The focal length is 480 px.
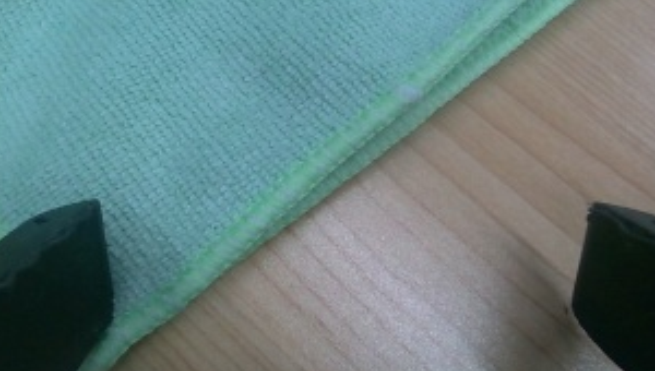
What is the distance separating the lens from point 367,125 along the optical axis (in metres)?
0.11

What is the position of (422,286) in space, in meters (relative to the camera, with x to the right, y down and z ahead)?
(0.020, 0.021, 0.102)

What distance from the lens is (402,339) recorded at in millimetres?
97

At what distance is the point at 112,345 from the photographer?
9.0 centimetres

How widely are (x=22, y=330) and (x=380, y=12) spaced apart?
10.5 cm

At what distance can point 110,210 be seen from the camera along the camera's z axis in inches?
3.80

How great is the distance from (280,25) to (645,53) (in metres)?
0.10

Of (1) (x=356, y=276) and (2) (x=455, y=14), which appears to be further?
(2) (x=455, y=14)

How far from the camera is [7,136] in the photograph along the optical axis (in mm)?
105

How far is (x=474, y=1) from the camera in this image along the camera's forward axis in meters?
0.13

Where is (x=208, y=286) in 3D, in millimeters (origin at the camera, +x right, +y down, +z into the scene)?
(-25, 21, 97)

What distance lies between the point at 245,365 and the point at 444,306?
0.139 ft

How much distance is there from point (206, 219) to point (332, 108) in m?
0.04

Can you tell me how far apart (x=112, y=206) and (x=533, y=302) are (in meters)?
0.09

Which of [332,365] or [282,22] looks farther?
[282,22]

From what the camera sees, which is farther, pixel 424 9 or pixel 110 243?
pixel 424 9

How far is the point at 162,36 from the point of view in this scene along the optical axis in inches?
4.62

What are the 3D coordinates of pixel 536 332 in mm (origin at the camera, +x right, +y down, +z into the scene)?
(43, 30, 100)

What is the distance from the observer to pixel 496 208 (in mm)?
110

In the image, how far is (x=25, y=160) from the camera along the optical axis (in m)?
0.10

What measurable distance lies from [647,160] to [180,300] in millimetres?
114
